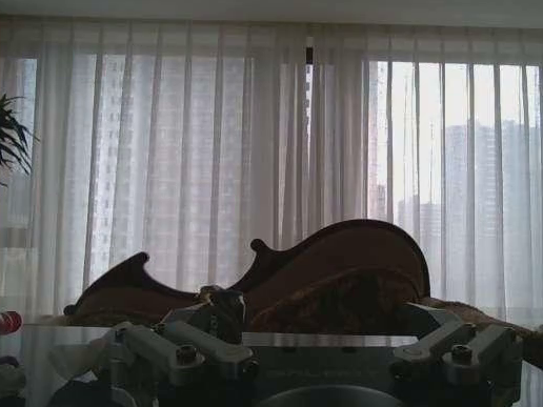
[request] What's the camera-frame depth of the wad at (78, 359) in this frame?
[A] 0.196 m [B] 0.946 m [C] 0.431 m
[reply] [C] 0.431 m
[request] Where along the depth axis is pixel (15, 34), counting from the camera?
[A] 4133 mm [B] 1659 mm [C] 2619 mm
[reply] [C] 2619 mm
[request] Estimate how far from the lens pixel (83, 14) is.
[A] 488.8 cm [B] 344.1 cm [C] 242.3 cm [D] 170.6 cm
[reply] [C] 242.3 cm
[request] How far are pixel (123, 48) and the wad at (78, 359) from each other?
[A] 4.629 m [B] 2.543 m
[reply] [B] 2.543 m
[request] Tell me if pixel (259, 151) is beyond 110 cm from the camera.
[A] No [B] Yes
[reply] [B] Yes
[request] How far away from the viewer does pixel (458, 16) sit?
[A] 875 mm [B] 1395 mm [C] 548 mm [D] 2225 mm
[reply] [D] 2225 mm
